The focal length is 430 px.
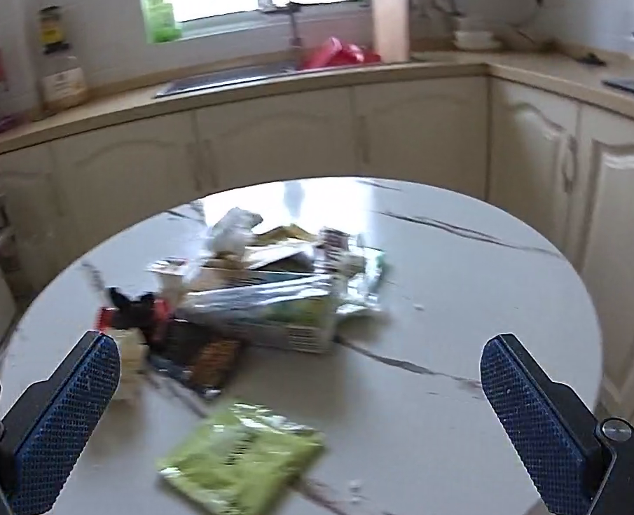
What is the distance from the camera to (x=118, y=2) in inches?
46.45

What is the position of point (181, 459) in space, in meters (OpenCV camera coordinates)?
(-0.078, 0.122, 0.230)

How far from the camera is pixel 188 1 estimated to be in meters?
1.308

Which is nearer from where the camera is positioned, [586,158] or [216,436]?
[216,436]

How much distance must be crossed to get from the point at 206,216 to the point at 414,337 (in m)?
0.324

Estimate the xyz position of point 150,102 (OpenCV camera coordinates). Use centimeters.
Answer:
(-39.7, -36.6, 93.5)

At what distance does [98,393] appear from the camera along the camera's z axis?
0.094 meters

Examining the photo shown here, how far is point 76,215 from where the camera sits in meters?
1.011

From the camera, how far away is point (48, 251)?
1.038 metres

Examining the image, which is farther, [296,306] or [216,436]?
[296,306]

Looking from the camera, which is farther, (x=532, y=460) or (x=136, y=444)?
(x=136, y=444)

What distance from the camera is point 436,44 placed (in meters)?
1.439

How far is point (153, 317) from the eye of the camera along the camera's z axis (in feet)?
1.064

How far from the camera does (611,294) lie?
0.768 metres

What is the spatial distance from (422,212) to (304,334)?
25.0 cm

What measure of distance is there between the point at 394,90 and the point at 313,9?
0.611 meters

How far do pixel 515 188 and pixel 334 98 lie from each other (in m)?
0.543

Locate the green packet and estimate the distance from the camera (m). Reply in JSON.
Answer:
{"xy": [242, 464], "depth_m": 0.224}
